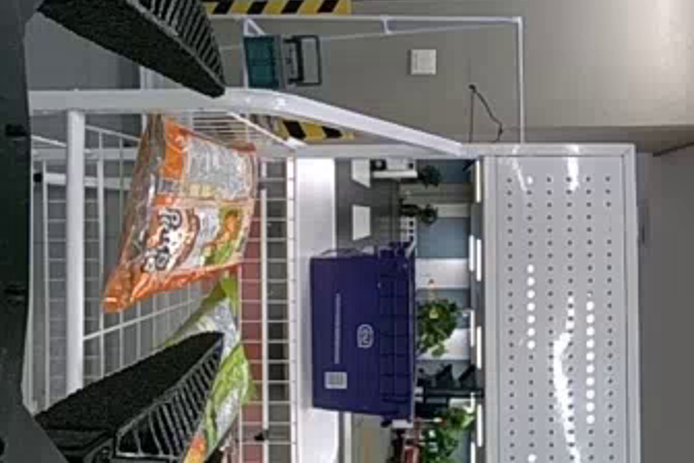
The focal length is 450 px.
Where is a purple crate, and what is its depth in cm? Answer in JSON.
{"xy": [360, 282], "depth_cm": 142.8}
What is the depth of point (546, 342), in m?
0.57
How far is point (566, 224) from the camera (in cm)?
56.4
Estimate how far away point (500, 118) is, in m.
2.25
